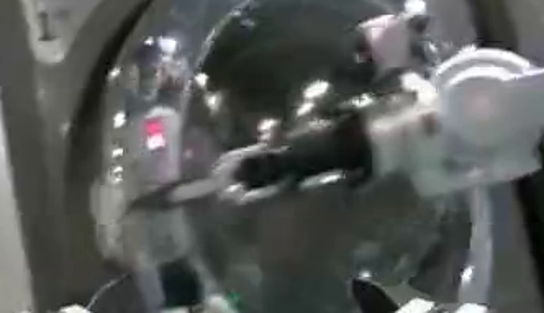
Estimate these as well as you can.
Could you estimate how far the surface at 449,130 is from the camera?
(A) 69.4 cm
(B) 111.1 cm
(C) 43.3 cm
(C) 43.3 cm
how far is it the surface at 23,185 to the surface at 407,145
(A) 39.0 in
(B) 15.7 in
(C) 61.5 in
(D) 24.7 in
(B) 15.7 in
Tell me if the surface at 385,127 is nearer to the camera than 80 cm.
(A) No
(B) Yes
(B) Yes
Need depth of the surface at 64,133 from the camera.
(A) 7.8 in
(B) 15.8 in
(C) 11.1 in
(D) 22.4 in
(D) 22.4 in
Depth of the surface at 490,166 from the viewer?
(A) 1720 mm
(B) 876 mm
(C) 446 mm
(C) 446 mm
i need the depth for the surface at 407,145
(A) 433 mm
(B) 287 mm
(A) 433 mm
